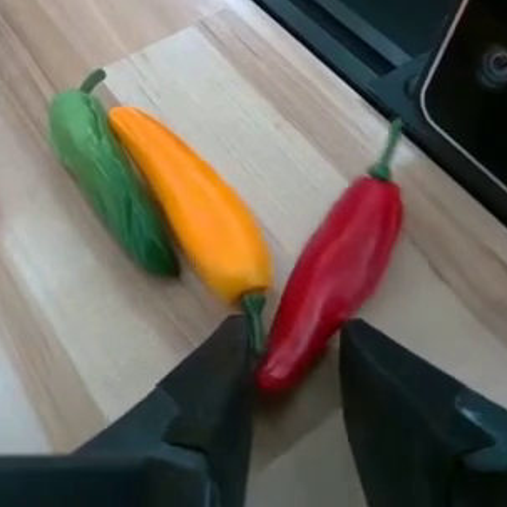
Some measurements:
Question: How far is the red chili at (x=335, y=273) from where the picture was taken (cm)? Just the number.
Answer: 11.0

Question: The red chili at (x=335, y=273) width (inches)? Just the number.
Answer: 0.7

